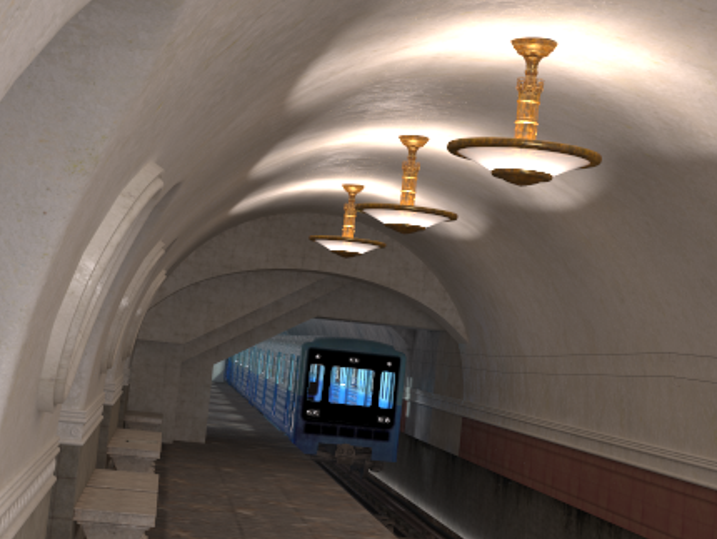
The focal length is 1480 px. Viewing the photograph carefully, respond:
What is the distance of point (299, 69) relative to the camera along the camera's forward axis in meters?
8.56

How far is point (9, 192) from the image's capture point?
192 inches

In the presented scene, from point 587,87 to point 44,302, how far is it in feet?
20.5

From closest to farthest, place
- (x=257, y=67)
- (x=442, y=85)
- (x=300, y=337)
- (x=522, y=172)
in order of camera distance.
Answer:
(x=257, y=67) < (x=522, y=172) < (x=442, y=85) < (x=300, y=337)

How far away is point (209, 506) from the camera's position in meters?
16.5

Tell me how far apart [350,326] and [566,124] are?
1067 inches

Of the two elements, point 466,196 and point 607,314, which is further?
point 466,196

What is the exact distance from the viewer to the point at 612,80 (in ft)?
34.0

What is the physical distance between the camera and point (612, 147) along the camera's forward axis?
39.8 ft

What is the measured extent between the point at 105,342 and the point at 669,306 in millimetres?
5368

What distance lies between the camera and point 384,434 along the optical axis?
3012 centimetres

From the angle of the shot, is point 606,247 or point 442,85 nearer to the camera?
point 442,85

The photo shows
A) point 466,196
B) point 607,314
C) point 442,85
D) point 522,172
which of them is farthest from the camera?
point 466,196

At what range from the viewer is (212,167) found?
10.9 meters

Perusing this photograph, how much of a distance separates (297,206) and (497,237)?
192 inches

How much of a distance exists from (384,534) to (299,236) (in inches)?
355

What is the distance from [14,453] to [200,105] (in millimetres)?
1874

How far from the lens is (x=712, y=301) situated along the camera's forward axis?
12.9 metres

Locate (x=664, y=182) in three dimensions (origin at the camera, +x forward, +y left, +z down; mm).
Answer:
(12045, -2490, -709)

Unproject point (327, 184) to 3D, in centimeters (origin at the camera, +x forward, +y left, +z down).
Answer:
(1921, 40, -111)

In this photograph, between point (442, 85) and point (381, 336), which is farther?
point (381, 336)

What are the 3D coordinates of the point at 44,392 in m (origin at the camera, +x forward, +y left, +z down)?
(6.41, 1.36, 0.53)

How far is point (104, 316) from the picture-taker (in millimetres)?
10982
